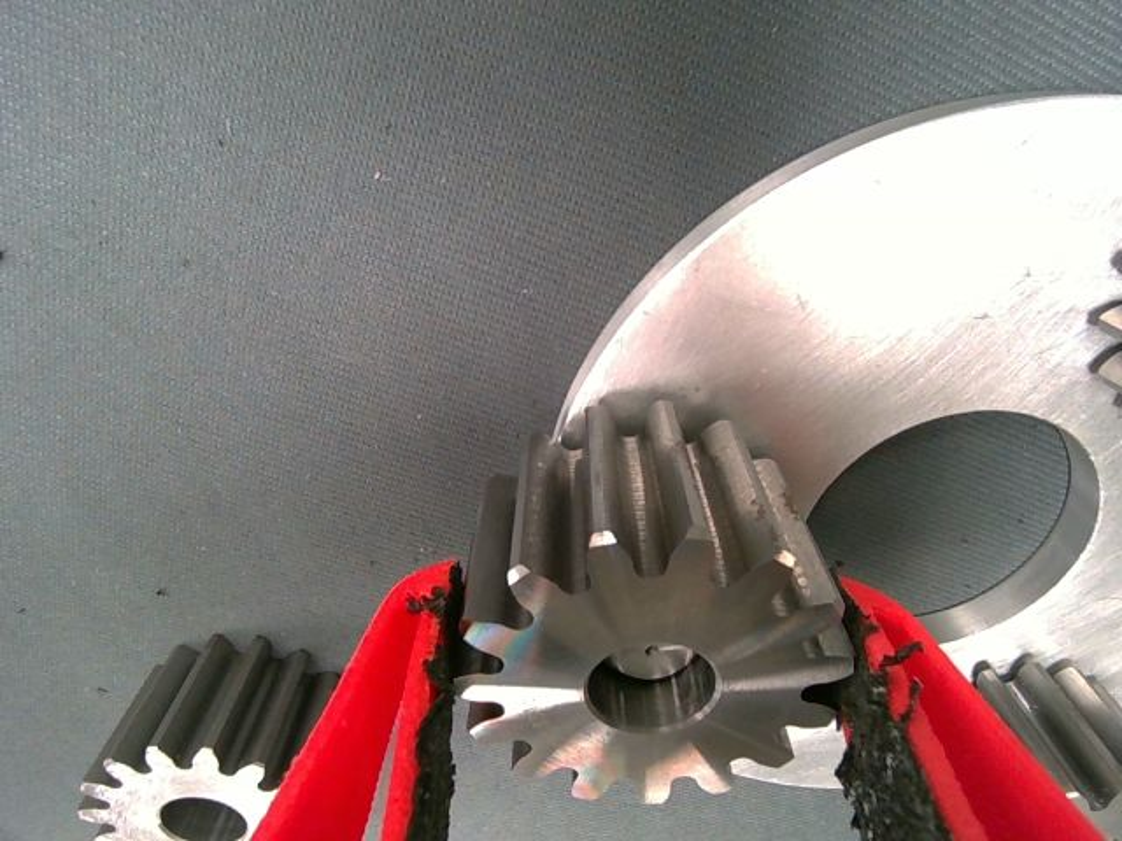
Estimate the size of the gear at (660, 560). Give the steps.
Actual span ≈ 5.4 cm
Opposite edges: (647, 801), (669, 406)
Span in pixels = √((669 - 647)² + (801 - 406)²) = 396 px
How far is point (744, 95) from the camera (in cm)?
9.1
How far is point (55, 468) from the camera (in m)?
0.12
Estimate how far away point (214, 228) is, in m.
0.10
